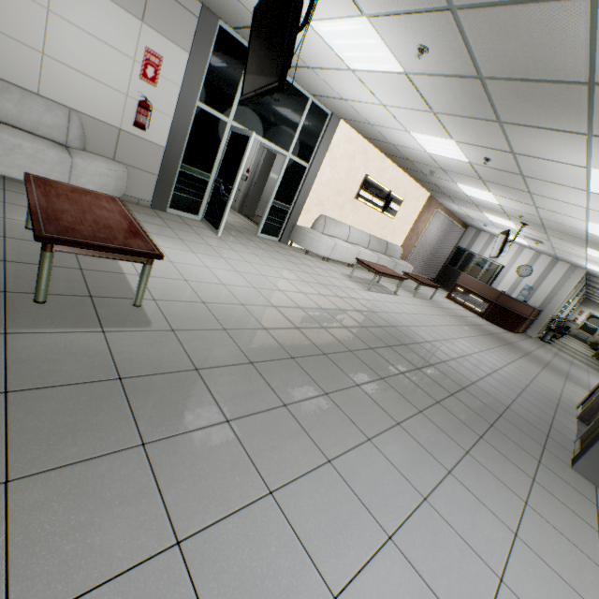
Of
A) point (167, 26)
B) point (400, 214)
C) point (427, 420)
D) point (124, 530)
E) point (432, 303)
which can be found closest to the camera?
point (124, 530)

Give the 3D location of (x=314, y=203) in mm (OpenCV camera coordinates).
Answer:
(392, -2593, 8094)

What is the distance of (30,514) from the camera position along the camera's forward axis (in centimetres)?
111

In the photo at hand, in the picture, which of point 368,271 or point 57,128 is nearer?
point 57,128

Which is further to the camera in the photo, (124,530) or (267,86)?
(267,86)

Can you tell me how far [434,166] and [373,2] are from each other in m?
5.26

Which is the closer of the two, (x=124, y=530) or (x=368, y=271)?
(x=124, y=530)

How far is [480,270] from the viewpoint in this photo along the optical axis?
46.4ft

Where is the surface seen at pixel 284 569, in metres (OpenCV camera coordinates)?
(-0.07, 1.17, 1.30)

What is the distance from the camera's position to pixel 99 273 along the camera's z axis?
2.82 metres

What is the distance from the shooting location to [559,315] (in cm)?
1652

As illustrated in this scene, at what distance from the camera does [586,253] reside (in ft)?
30.0

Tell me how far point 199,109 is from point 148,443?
5.75 m

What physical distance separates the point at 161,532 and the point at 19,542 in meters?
0.46

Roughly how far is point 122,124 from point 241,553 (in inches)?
230

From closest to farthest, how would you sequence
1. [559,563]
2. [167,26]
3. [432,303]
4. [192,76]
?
[559,563]
[167,26]
[192,76]
[432,303]

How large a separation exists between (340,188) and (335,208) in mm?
555

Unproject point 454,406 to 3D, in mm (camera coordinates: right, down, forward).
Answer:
(1797, 1243, 3475)

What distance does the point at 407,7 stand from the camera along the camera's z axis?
2779 millimetres

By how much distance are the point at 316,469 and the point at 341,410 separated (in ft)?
2.30

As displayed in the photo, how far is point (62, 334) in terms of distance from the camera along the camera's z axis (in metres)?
1.96

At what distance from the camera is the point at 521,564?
185 centimetres

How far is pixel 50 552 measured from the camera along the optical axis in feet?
3.43
